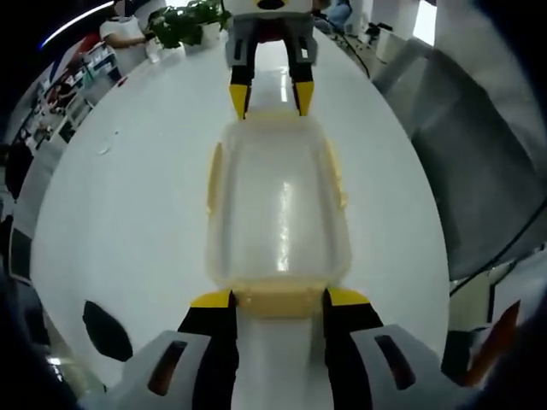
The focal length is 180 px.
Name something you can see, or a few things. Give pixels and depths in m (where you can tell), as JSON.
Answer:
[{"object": "white table", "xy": [128, 213], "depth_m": 0.183}, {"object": "end latch", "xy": [278, 301], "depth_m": 0.112}, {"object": "potted plant", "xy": [184, 26]}, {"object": "grey chair", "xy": [479, 154]}, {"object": "clear plastic container", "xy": [278, 205]}]

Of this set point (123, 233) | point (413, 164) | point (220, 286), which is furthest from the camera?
point (413, 164)

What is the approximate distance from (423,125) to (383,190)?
209mm

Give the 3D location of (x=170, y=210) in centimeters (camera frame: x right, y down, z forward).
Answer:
(-12.4, 0.5, 18.3)

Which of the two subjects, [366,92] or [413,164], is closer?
[413,164]

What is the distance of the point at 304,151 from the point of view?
192 millimetres

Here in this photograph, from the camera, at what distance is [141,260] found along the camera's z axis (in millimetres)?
158

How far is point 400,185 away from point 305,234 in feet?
0.47

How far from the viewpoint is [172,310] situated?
137 mm

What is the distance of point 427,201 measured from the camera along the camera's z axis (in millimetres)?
181

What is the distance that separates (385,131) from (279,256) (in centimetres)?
24.9

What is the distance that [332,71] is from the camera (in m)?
0.33

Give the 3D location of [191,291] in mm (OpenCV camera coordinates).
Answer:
(-83, 82, 147)

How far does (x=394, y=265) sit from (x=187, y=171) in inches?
10.30

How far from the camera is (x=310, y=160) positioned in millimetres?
187

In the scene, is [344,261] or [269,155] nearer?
[344,261]

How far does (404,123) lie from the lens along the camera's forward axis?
0.27 m

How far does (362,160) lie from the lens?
20.7 centimetres
